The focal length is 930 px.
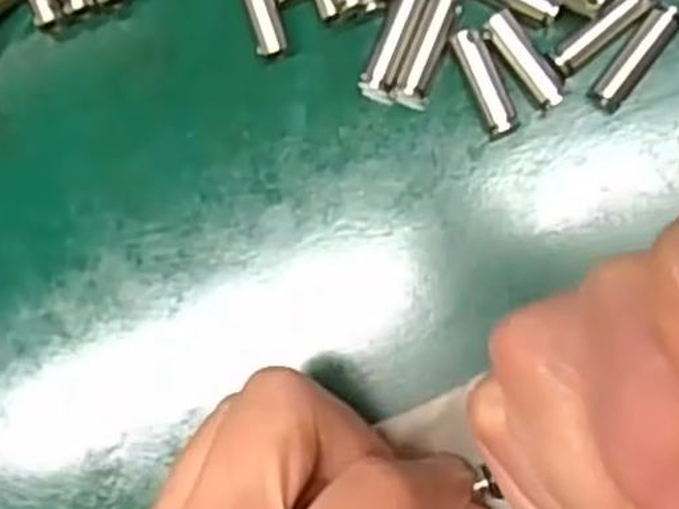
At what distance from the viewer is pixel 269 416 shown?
0.173 meters

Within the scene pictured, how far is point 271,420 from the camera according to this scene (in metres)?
0.173

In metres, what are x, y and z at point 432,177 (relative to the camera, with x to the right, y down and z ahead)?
(0.022, -0.018, 0.214)

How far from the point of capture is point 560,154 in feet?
0.696

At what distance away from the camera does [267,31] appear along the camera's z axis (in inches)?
8.43

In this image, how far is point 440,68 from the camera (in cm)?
21.4

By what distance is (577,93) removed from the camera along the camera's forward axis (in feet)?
0.693

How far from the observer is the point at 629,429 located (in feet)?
0.357

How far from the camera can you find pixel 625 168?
0.690 feet

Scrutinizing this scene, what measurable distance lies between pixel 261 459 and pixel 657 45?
12.4cm

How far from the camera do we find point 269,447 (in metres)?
0.171

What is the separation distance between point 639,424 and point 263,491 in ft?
0.263

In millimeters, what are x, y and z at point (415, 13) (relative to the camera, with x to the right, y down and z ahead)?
(17, -55, 210)

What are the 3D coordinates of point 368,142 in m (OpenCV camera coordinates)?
(0.007, -0.026, 0.217)
